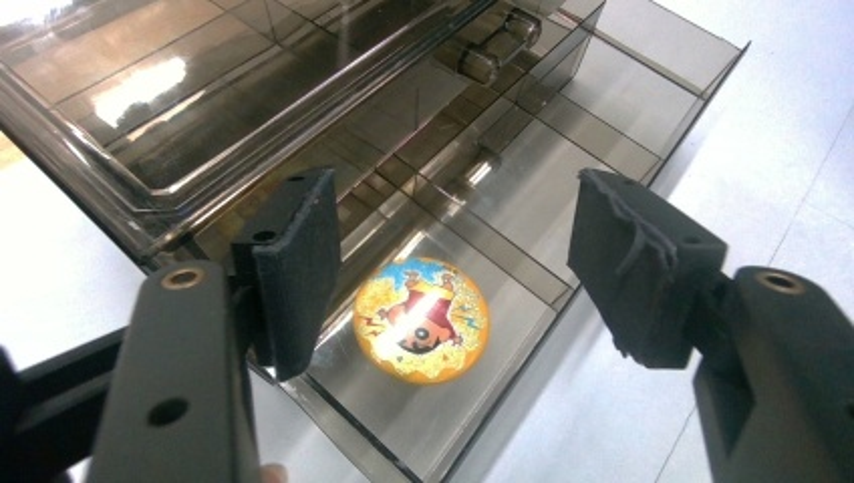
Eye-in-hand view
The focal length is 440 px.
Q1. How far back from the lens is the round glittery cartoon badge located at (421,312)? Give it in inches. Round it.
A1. 5 inches

